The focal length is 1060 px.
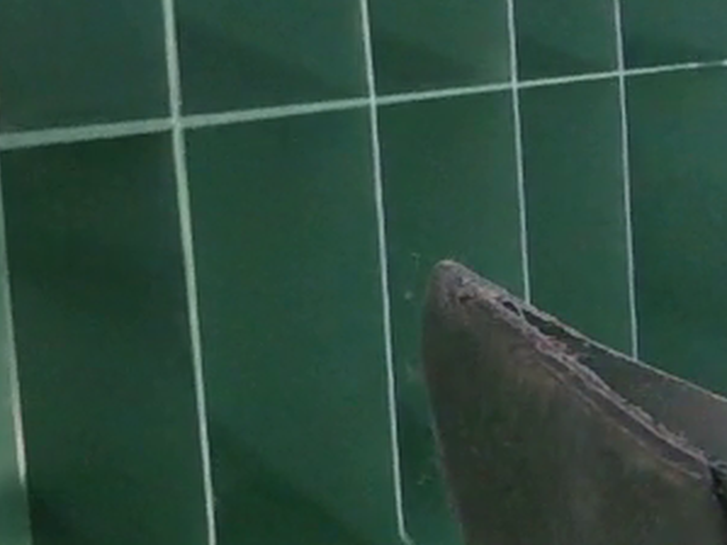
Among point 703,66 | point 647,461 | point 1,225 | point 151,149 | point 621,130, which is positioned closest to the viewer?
point 647,461

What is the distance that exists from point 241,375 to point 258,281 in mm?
26

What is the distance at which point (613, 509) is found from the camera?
97mm

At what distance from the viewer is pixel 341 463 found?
261 mm

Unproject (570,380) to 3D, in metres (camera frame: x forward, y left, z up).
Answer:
(0.105, -0.018, -0.010)

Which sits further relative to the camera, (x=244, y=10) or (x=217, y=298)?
(x=217, y=298)

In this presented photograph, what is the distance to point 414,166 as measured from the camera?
30.6 cm

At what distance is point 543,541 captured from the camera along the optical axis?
0.11 metres

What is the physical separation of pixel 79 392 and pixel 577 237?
172 mm

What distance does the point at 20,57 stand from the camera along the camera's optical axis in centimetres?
22.1

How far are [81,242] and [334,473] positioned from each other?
0.283 feet

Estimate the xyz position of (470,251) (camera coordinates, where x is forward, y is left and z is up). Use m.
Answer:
(0.302, -0.027, 0.006)

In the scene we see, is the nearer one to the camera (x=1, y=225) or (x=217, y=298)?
(x=1, y=225)

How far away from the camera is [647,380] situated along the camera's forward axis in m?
0.11

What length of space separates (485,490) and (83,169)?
0.383ft

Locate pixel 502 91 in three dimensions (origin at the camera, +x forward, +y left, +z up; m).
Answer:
(0.283, -0.034, 0.047)

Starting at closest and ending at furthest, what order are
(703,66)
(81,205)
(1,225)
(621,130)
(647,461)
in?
(647,461) → (81,205) → (1,225) → (621,130) → (703,66)

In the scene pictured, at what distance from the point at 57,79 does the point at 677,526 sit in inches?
6.46

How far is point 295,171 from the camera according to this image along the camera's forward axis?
25.2 cm

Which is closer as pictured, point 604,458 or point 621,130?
point 604,458

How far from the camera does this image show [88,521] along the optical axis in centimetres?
23.3

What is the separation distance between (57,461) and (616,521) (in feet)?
0.56

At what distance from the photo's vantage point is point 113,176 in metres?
0.20
